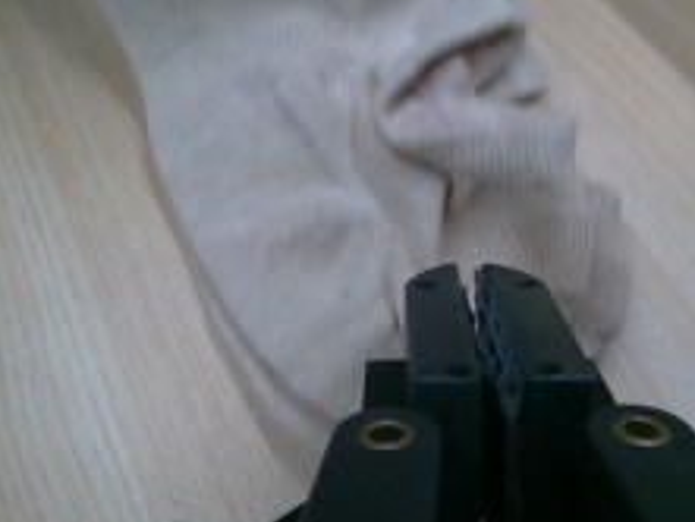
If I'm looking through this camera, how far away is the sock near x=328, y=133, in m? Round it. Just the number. 0.14
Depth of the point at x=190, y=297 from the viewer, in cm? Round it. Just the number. 14
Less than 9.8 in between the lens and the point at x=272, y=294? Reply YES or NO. YES
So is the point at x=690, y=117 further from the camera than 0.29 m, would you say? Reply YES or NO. NO
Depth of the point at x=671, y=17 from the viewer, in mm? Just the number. 164
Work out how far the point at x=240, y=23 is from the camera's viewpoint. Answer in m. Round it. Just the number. 0.17
